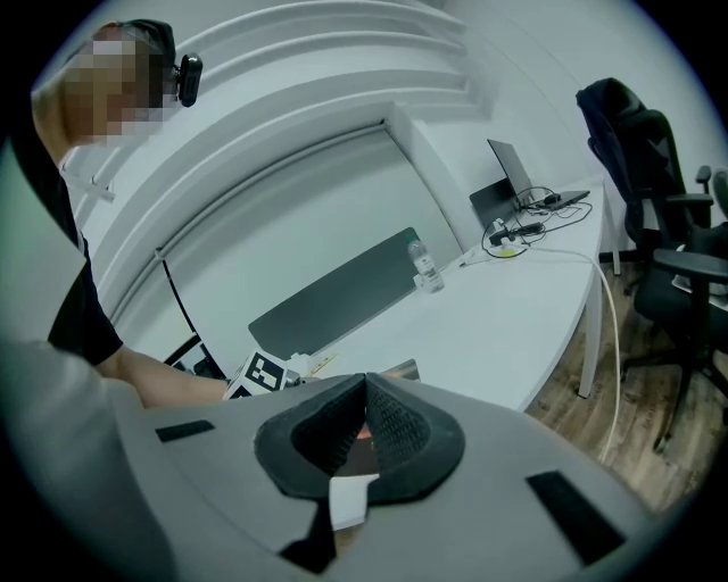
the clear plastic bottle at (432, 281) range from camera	0.581 m.
